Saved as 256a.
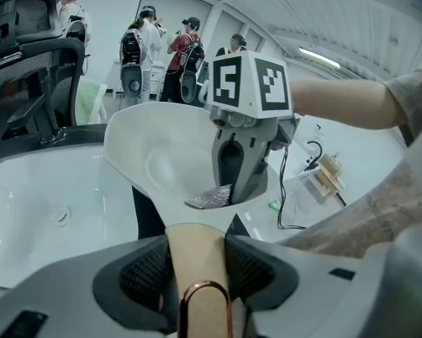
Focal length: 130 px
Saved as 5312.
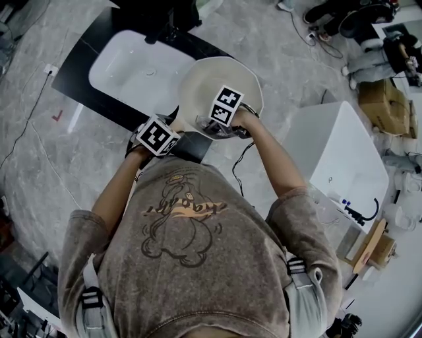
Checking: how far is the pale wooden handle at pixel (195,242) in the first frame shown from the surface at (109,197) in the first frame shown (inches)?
7.4 inches.

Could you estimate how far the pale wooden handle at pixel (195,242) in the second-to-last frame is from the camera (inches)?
3.4 inches.

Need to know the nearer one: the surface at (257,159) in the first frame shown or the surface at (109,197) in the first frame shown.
The surface at (257,159) in the first frame shown.

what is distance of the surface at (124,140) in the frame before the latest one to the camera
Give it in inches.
7.9 inches.

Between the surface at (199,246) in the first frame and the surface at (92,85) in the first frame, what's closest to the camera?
The surface at (199,246) in the first frame.

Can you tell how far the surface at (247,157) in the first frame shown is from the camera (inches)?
6.3 inches.

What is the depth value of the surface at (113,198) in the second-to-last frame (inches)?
7.0 inches.

